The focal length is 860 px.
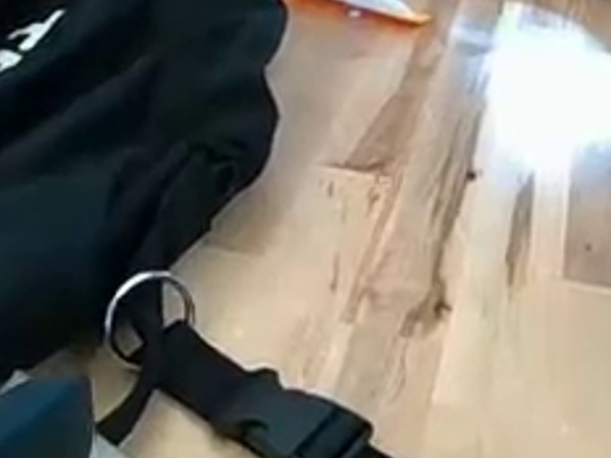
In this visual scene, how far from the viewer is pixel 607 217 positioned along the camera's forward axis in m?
0.414

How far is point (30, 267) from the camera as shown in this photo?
0.281 meters

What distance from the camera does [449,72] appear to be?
1.743 feet

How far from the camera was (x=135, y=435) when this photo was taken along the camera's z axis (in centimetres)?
30.2

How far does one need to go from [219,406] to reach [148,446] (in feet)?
0.094

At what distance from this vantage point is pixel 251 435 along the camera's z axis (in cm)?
29.2

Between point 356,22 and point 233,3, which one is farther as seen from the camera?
point 356,22

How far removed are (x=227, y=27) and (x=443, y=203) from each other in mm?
133

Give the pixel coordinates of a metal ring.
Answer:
(143, 311)

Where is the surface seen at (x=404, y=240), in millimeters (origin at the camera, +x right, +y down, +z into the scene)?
(45, 6, 394)

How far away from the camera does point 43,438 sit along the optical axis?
0.094 metres

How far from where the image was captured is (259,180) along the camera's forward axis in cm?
43.1

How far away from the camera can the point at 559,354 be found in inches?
13.35

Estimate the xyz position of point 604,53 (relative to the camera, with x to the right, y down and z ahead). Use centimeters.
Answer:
(19.3, -11.3, 56.0)

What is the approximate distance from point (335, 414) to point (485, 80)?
29.5 cm

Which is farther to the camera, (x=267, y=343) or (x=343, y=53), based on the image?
(x=343, y=53)

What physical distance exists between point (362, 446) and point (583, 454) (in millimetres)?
80
